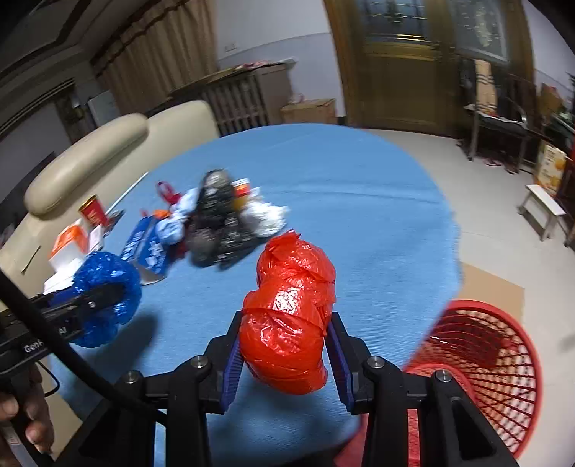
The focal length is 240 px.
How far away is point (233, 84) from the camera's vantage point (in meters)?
1.822

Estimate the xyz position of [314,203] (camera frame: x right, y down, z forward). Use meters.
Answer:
(0.040, -0.043, 0.338)

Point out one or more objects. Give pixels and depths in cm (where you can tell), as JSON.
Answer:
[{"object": "balled red bag", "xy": [292, 314], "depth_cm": 9.1}, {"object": "red basket", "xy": [483, 368]}]

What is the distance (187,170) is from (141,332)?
19.02 inches

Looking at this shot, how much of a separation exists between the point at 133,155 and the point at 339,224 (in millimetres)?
768

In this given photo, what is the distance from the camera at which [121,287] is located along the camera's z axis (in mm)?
153

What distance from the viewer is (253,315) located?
95mm

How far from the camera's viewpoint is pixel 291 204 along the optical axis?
0.349 metres

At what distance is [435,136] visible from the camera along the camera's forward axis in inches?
78.93

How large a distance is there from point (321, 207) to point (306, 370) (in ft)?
0.861

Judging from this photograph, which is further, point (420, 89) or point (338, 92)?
point (338, 92)

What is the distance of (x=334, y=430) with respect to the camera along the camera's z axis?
0.416ft

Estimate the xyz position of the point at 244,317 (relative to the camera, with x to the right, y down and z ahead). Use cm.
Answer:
(-1.9, 3.6, 9.7)

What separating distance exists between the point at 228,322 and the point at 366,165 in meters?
0.350

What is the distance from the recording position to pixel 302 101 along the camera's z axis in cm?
225.6

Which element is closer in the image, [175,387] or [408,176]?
[175,387]

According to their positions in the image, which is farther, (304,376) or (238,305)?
(238,305)

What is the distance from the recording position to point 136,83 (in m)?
2.652
